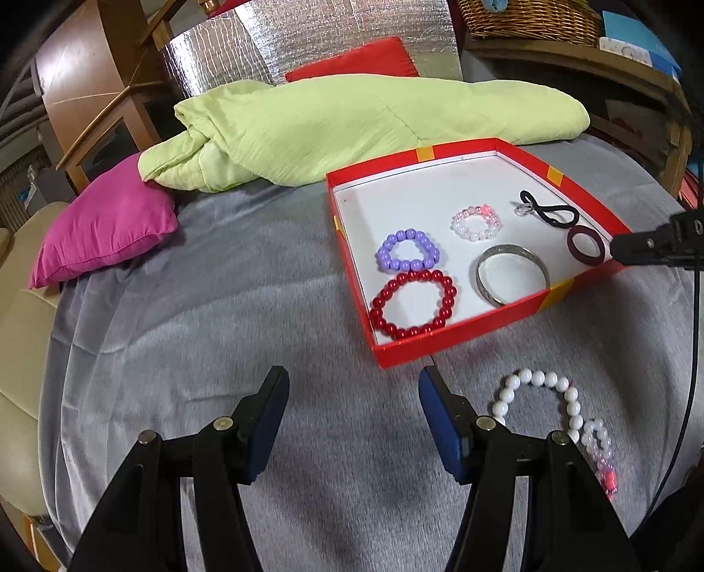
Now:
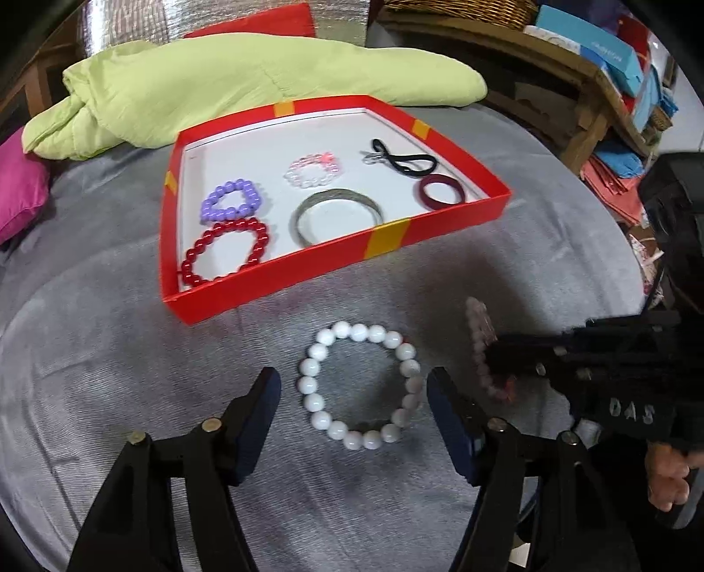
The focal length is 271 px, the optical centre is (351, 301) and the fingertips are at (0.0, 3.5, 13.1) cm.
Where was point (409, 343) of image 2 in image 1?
[574, 387]
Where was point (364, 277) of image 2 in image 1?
[537, 329]
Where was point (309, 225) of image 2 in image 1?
[487, 279]
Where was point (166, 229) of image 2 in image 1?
[350, 276]
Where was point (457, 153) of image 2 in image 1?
[589, 201]
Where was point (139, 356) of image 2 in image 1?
[328, 394]
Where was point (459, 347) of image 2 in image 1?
[607, 391]
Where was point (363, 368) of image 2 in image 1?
[538, 408]
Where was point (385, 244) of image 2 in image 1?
[553, 299]
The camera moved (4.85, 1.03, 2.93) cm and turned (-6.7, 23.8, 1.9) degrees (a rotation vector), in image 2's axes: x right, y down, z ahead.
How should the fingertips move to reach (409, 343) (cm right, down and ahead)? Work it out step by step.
Match in image 1: (574, 387)
Lens distortion: too large to triangulate
Depth ≈ 13.9 cm
Right of the camera = (x − centre x) × depth / focal length = (409 − 351) × 13.9 / 271 = 3.0 cm
Down from the camera = (y − centre y) × depth / focal length = (343 − 301) × 13.9 / 271 = 2.2 cm
Offset = (right, down, depth) − fingertips = (3.0, 2.2, 13.9) − (0.0, 3.5, 13.1) = (3.0, -1.3, 0.8) cm
Between the fingers? maybe
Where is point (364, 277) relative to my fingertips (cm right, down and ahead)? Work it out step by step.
Match in image 1: (537, 329)
Lens distortion: too large to triangulate
Depth ≈ 16.7 cm
Right of the camera = (x − centre x) × depth / focal length = (364 − 351) × 16.7 / 271 = 0.8 cm
Down from the camera = (y − centre y) × depth / focal length = (277 − 301) × 16.7 / 271 = -1.5 cm
Offset = (right, down, depth) − fingertips = (0.8, -1.5, 16.7) − (0.0, 3.5, 13.1) = (0.8, -5.0, 3.6) cm
Between the fingers? no
